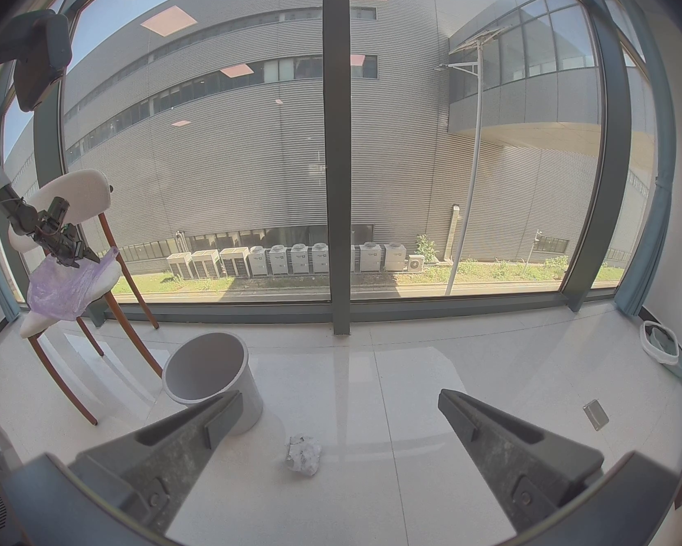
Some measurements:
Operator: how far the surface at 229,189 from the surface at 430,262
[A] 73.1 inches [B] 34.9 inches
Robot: B
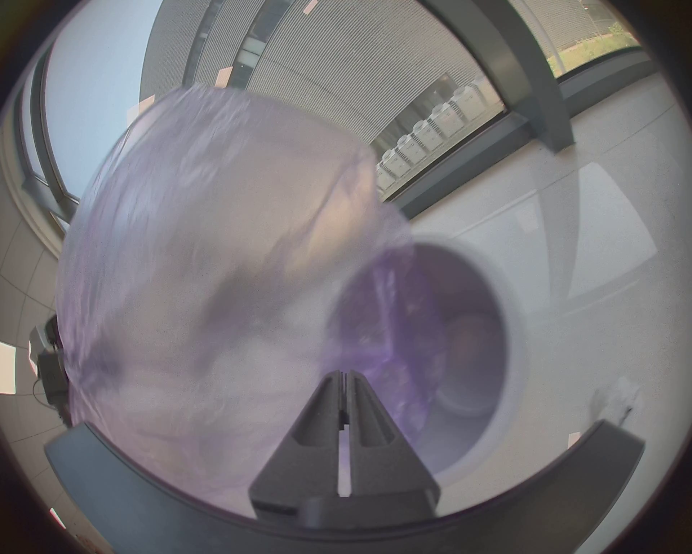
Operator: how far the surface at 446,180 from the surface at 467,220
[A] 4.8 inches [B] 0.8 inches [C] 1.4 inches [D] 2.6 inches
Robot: A
